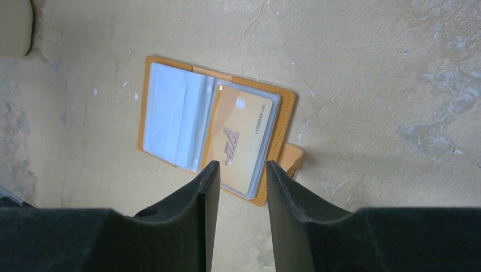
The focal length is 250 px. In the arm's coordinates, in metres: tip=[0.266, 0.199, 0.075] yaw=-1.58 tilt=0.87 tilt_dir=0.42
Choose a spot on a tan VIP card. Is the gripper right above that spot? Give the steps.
Tan VIP card: at (239, 119)
Going straight down, the gripper lands at: (277, 149)
Error right in the picture ≈ -0.034 m
Error up in the picture ≈ 0.025 m
Picture right, in the arm's axes = (cos(yaw), sin(yaw)) = (cos(-1.58), sin(-1.58)) = (-0.009, -1.000)
Picture up, in the arm's axes = (-sin(yaw), cos(yaw)) = (1.000, -0.009)
Move = error right * picture right + error up * picture up = -0.034 * (-0.009, -1.000) + 0.025 * (1.000, -0.009) = (0.025, 0.034) m
New position = tip + move = (0.266, 0.199) + (0.025, 0.034) = (0.291, 0.233) m
Distance to move = sqrt(0.025^2 + 0.034^2) = 0.042 m
Lined up (within 0.02 m)? 0.042 >= 0.02, so no
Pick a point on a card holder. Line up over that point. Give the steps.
Card holder: at (189, 126)
Going straight down, the gripper lands at: (277, 149)
Error right in the picture ≈ -0.087 m
Error up in the picture ≈ 0.017 m
Picture right, in the arm's axes = (cos(yaw), sin(yaw)) = (cos(-1.58), sin(-1.58)) = (-0.009, -1.000)
Picture up, in the arm's axes = (-sin(yaw), cos(yaw)) = (1.000, -0.009)
Move = error right * picture right + error up * picture up = -0.087 * (-0.009, -1.000) + 0.017 * (1.000, -0.009) = (0.018, 0.087) m
New position = tip + move = (0.266, 0.199) + (0.018, 0.087) = (0.284, 0.286) m
Distance to move = sqrt(0.018^2 + 0.087^2) = 0.089 m
Lined up before moving (within 0.02 m)? 0.089 >= 0.02, so no
